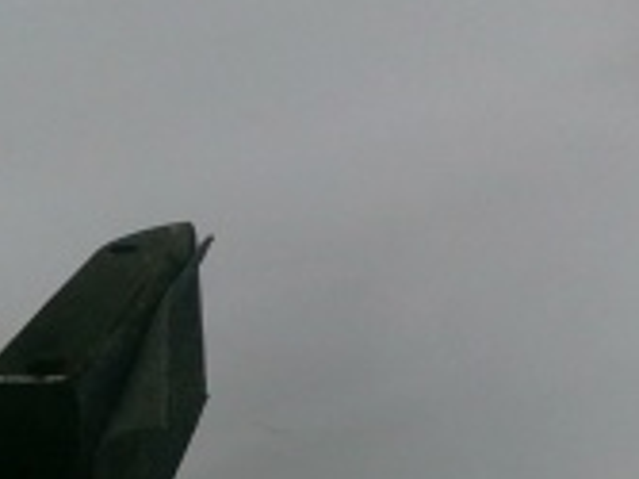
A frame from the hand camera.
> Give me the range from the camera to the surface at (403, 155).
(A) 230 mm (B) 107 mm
A
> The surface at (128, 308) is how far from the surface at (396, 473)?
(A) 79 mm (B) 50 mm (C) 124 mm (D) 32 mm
C
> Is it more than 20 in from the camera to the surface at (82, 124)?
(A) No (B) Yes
A
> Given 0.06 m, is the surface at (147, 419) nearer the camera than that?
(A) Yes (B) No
B
